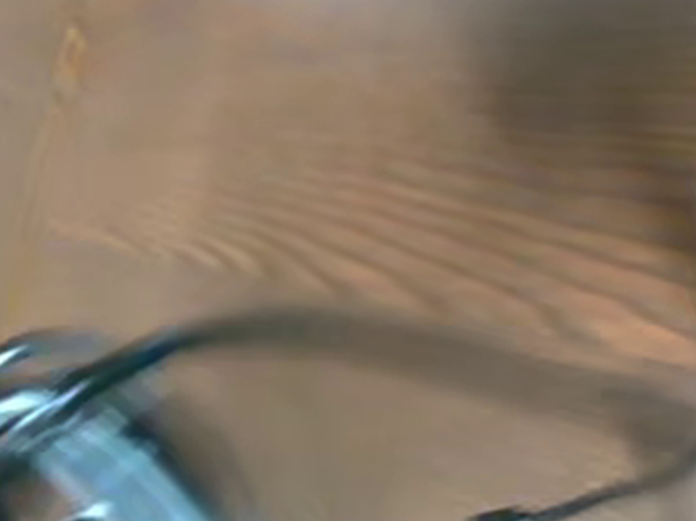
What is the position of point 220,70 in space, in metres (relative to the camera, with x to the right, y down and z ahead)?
(-0.092, -0.143, 0.680)

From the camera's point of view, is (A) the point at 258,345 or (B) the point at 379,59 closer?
(B) the point at 379,59

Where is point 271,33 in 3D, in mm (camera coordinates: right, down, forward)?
(-50, -159, 627)

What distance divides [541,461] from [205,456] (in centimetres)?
29.0

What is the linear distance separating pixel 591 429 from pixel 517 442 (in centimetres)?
4.1

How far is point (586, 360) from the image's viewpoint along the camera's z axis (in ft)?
1.10

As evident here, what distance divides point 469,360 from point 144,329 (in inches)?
14.51

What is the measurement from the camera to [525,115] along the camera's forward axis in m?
0.40

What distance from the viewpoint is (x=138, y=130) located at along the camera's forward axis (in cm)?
79.2

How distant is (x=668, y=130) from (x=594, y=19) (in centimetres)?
7.4

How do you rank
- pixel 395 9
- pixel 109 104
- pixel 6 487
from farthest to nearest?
pixel 109 104, pixel 395 9, pixel 6 487

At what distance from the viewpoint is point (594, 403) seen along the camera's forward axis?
0.33 metres

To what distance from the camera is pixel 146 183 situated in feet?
2.46

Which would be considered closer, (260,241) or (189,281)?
(260,241)

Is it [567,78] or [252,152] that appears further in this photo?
[252,152]

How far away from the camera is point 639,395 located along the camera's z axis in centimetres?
31.1

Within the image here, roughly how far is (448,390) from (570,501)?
3.52 inches

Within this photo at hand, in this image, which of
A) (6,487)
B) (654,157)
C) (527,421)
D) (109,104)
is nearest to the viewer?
(6,487)

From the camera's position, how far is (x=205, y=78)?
0.70 m

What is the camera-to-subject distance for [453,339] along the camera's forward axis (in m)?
0.40

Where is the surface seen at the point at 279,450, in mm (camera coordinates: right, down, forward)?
(-38, 110, 507)

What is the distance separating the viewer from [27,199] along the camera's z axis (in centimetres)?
99.8

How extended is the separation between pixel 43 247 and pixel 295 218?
473 mm
